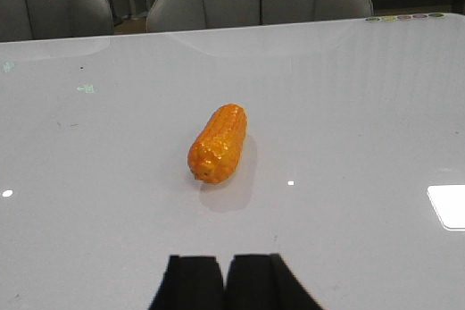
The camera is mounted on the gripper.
**Question:** What's the range from the camera to the corn? Answer in centimetres.
**Answer:** 40.0

**Question:** I need the width of the corn. Answer in centimetres.
**Answer:** 4.4

